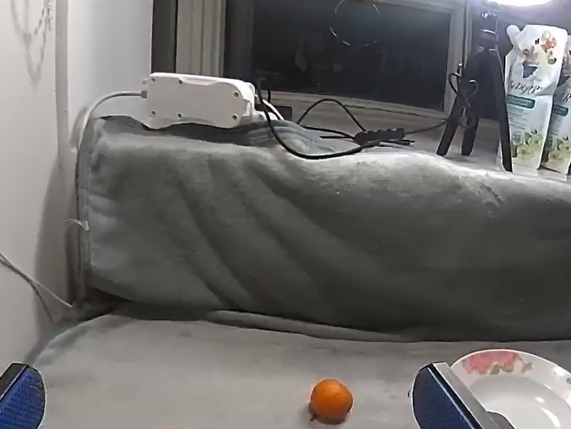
1. To lose sight of the white floral plate at [549, 407] as quickly as possible by panning, which way should the camera go, right or left?
left
2. If this picture were projected onto a translucent screen, which side would the white floral plate at [549, 407] be on for someone watching from behind it: right or left?
left
